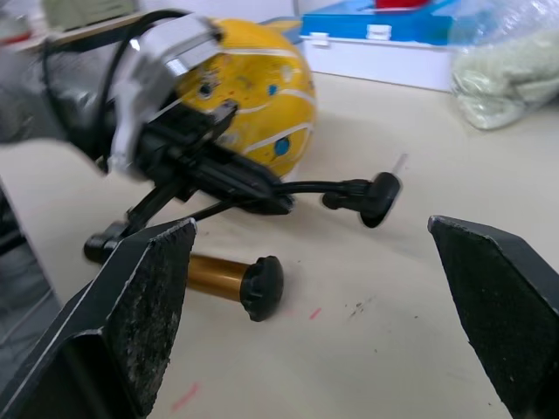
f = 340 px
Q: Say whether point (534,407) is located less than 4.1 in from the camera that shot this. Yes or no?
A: Yes.
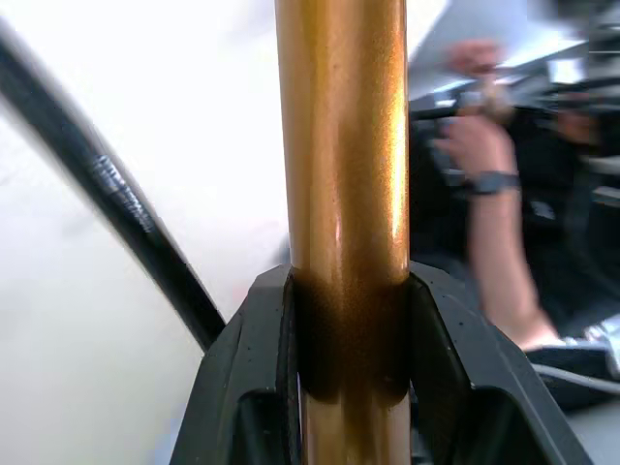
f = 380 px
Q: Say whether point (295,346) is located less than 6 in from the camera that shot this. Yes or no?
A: Yes.
